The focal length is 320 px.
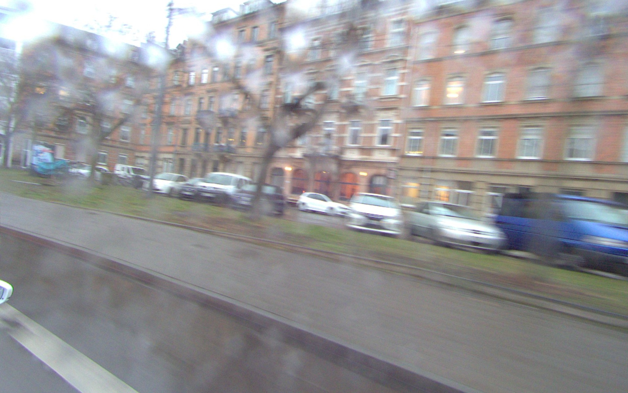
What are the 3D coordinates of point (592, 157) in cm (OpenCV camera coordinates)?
(1515, -253, 1765)

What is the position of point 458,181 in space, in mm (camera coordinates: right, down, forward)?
(9594, -1564, 21715)

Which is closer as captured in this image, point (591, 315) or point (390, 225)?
point (591, 315)

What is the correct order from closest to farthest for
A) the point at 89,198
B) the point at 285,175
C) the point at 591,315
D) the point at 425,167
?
the point at 591,315, the point at 89,198, the point at 425,167, the point at 285,175

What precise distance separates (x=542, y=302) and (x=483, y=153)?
728 inches

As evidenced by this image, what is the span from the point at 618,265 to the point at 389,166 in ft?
57.3

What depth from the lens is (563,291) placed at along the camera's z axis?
534 cm

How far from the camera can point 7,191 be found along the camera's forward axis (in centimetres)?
1330

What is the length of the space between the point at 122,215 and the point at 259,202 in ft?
13.9

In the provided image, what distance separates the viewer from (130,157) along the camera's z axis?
1826 inches

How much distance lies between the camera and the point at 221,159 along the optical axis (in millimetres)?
35133

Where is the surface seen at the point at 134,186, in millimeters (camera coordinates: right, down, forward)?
(-13688, -1381, 24388)

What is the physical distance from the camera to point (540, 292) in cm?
529

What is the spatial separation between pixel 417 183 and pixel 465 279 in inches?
714

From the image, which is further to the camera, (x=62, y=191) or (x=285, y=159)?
(x=285, y=159)

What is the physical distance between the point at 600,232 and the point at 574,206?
274 centimetres

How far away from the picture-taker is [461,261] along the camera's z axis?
7.35 m

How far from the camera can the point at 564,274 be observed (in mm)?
7123

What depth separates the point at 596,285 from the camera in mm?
6249

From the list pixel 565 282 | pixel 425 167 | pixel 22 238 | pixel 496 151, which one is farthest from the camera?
pixel 425 167

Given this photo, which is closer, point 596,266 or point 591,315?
point 591,315

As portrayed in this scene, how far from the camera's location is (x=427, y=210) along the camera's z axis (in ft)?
35.9

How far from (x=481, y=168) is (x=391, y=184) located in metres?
6.12
